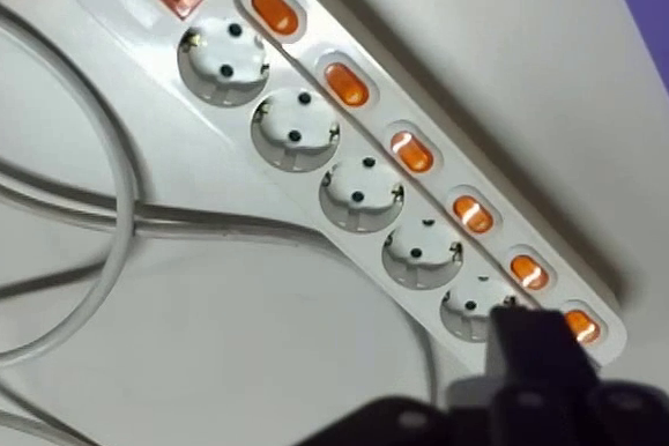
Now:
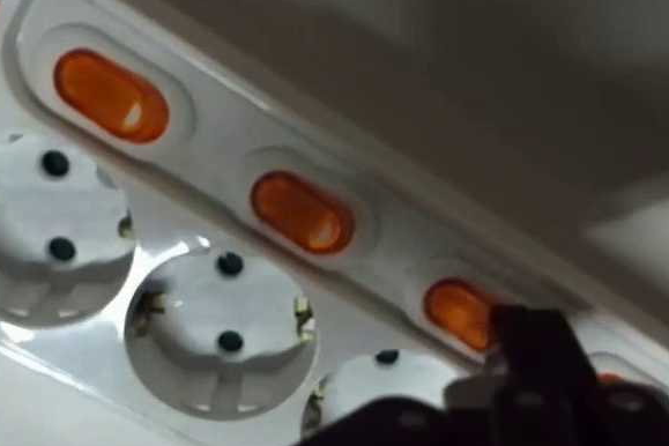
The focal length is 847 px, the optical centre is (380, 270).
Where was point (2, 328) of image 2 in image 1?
[196, 102]
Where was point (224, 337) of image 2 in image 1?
[292, 133]
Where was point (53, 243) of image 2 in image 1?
[223, 67]
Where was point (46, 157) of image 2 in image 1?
[231, 26]
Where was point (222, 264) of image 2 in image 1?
[301, 97]
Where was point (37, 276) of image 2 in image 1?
[211, 80]
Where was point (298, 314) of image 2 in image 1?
[331, 131]
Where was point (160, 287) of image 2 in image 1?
[269, 101]
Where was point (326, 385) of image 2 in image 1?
[336, 168]
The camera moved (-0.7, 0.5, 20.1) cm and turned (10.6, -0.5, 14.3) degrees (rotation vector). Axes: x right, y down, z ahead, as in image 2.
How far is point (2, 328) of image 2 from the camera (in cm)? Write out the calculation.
Same point in image 1: (196, 102)
Lens distortion: small
With the camera's turn undone = (196, 102) rotated by (-10.6, 0.5, -14.3) degrees = (190, 308)
Shift in x = 190 - 2 = 188 px
Pixels from centre = 190 - 380 = -190 px
Depth = (focal length * move right - pixels from centre * move ahead) / shift = (847 * (-0.7) - (-190) * 20.1) / 188 = (-592.9 - (-3819)) / 188 = 3226.1 / 188 = 17.2 cm
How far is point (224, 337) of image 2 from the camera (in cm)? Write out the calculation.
Same point in image 1: (292, 133)
Lens distortion: small
With the camera's turn undone = (292, 133) rotated by (-10.6, 0.5, -14.3) degrees = (289, 314)
Shift in x = 289 - 224 = 65 px
Pixels from centre = 289 - 380 = -91 px
Depth = (focal length * move right - pixels from centre * move ahead) / shift = (847 * (-0.7) - (-91) * 20.1) / 65 = (-592.9 - (-1829.1)) / 65 = 1236.2 / 65 = 19.0 cm
